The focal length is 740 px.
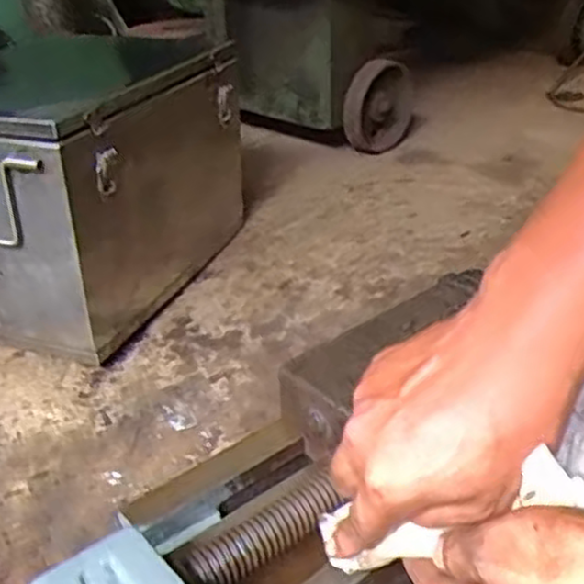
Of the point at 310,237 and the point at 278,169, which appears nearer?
the point at 310,237

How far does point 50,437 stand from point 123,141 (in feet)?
0.881

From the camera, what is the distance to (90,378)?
69.2cm

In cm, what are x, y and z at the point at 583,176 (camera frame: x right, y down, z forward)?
(11.2, -4.4, 29.5)

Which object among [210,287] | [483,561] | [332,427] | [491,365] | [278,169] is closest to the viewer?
[483,561]

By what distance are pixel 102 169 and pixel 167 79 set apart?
0.464 ft

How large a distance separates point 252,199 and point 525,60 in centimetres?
74.5

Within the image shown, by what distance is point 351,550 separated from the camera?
0.354m

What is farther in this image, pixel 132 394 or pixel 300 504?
pixel 132 394

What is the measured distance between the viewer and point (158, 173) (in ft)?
2.436

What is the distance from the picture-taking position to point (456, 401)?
294 millimetres

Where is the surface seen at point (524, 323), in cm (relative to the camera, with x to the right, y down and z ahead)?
(8.9, 1.2, 28.9)

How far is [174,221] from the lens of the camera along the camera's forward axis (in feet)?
2.756

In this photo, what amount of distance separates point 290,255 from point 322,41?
1.115 ft

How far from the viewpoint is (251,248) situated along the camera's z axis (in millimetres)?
919

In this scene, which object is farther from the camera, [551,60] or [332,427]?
[551,60]

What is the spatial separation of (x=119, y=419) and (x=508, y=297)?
42.5cm

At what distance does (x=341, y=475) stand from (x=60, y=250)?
0.395 m

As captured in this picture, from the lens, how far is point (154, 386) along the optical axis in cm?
67.7

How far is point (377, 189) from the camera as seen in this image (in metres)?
1.035

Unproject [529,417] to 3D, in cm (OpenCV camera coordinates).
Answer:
(9.1, 4.8, 28.6)

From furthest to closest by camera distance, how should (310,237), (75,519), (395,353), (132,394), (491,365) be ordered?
(310,237) → (132,394) → (75,519) → (395,353) → (491,365)

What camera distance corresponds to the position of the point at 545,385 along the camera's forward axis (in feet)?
0.936
